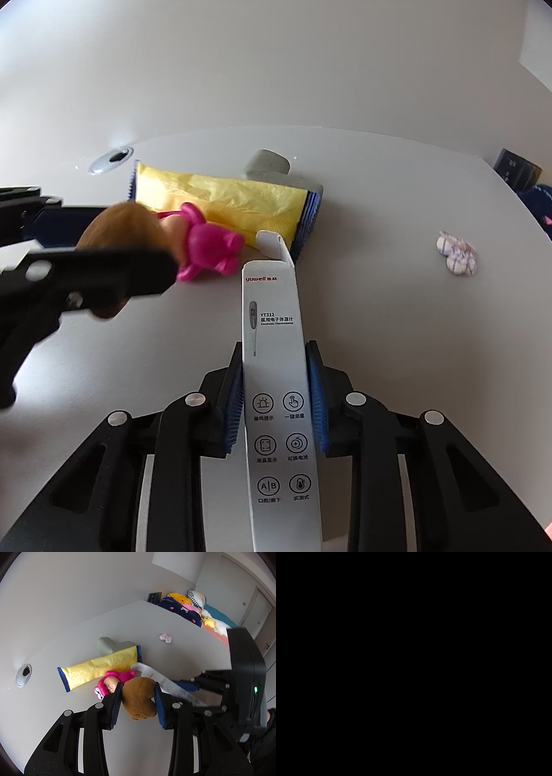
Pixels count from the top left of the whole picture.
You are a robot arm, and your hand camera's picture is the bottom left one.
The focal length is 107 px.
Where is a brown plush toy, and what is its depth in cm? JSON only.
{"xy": [140, 698], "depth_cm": 9.2}
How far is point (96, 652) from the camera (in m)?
0.214
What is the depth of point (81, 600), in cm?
22.5
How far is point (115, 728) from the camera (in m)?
0.129
